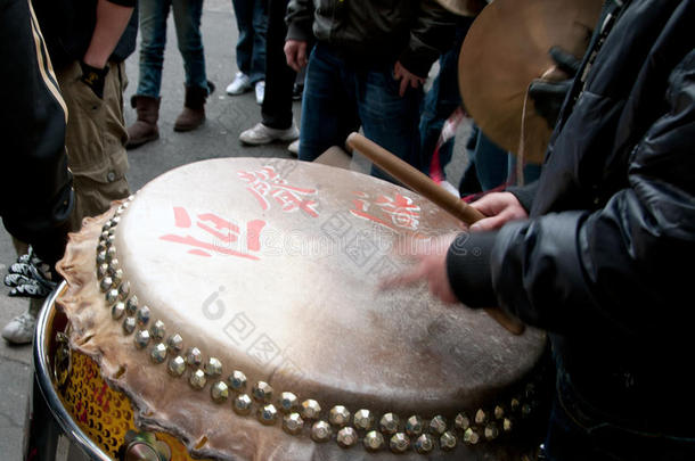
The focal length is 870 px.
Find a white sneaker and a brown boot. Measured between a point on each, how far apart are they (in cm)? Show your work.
White sneaker: pixel (268, 134), depth ≈ 410.0 cm
Brown boot: pixel (144, 121), depth ≈ 393.6 cm
Difference across the image ≈ 55.0 cm
Depth difference = 410.0 - 393.6 = 16.4 cm
Distance = sqrt(difference across the image^2 + depth difference^2) = sqrt(55.0^2 + 16.4^2) = 57.4 cm
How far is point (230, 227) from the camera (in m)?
1.574
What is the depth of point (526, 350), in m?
1.453
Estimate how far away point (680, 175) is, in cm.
110.9
